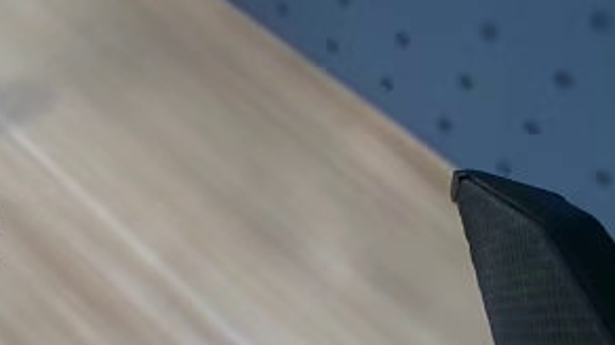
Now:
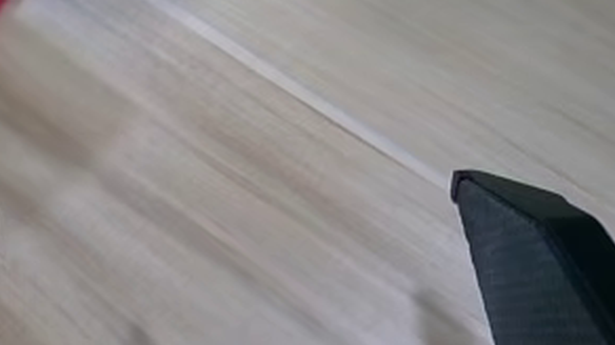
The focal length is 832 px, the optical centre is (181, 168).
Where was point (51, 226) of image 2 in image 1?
out of view
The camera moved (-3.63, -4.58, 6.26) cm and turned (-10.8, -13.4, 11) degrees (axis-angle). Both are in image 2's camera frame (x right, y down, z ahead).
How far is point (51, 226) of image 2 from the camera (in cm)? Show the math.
In image 1: out of view, so can't triangulate
Depth by eye ~ 24.2 cm
